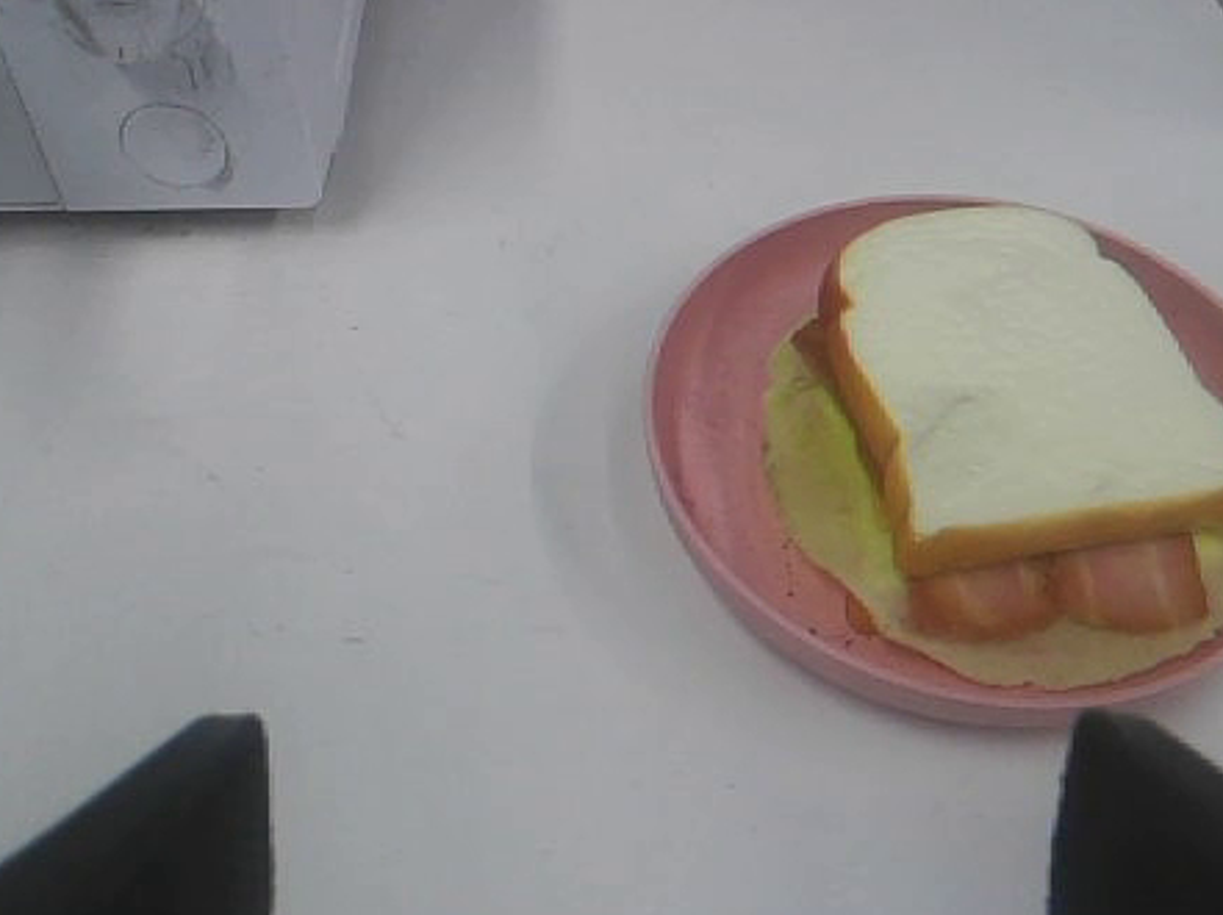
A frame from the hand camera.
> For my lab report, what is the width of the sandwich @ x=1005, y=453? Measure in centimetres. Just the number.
12.9
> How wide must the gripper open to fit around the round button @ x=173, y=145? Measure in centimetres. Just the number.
3.6
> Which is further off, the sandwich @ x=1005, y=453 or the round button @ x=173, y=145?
round button
